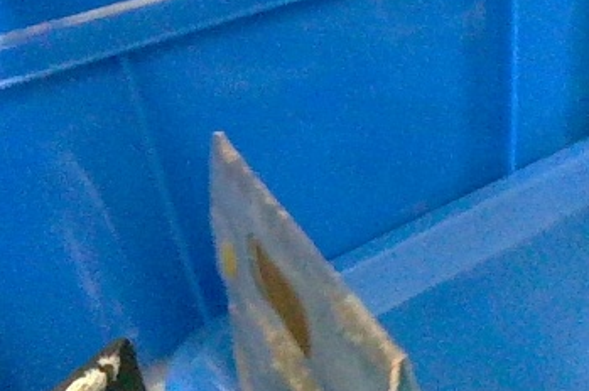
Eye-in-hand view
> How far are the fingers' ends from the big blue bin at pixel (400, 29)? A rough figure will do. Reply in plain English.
Approximately 25 centimeters.
